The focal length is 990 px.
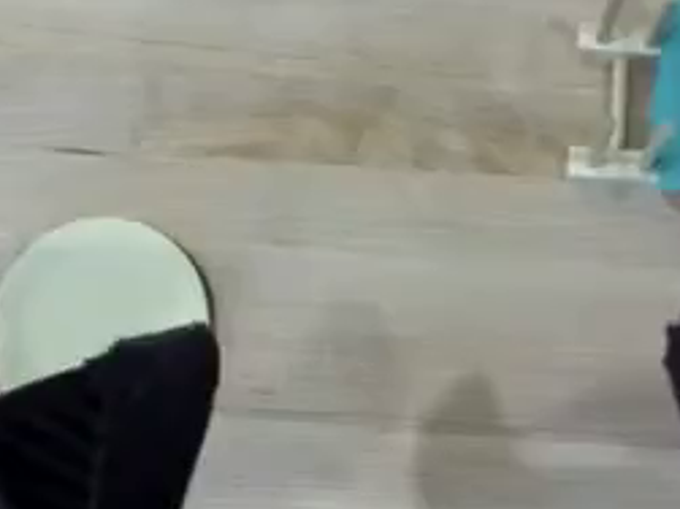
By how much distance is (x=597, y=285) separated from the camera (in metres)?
0.501

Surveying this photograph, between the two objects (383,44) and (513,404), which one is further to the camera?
(383,44)

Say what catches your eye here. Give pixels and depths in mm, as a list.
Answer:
- pale yellow plate [98,299]: 536 mm
- dish rack [619,163]: 496 mm

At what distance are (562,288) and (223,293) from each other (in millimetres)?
177

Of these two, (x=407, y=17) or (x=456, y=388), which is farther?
(x=407, y=17)

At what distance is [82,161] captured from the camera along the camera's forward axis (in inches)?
21.77

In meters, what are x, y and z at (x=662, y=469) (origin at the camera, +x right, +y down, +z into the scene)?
(0.160, 0.107, 0.479)

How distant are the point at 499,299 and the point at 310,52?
17.0cm

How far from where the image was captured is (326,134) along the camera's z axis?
537 millimetres

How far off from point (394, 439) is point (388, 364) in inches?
1.52

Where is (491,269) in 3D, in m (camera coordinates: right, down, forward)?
(0.079, 0.008, 0.510)

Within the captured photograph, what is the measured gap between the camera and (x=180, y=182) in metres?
0.543

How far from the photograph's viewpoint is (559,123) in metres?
0.520

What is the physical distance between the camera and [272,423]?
1.676 ft

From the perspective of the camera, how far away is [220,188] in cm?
53.9

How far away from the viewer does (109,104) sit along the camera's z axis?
1.828ft

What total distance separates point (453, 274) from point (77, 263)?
20.0 centimetres
